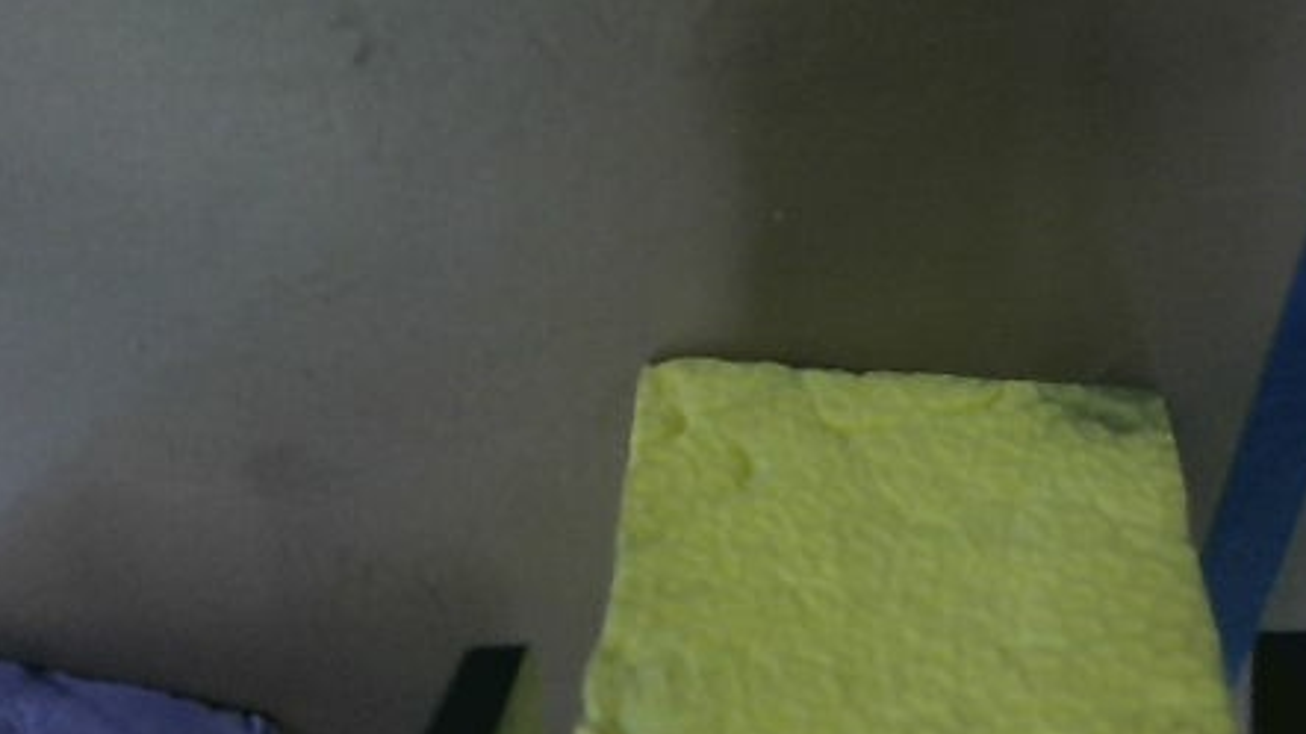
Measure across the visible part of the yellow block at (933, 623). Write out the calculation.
Real span: about 5.7 cm
Endpoints: (605, 623), (1213, 623)
Span in the image = 1213 - 605 = 608 px
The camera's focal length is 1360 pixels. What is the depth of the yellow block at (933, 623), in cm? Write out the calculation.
Distance = focal length * real span / span in the image = 1360 * 5.7 / 608 = 12.8 cm
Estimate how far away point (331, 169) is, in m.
0.14
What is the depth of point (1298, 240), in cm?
14.4
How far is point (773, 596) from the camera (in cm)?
12.9
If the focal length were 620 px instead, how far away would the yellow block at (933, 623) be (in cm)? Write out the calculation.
Distance = focal length * real span / span in the image = 620 * 5.7 / 608 = 5.8 cm
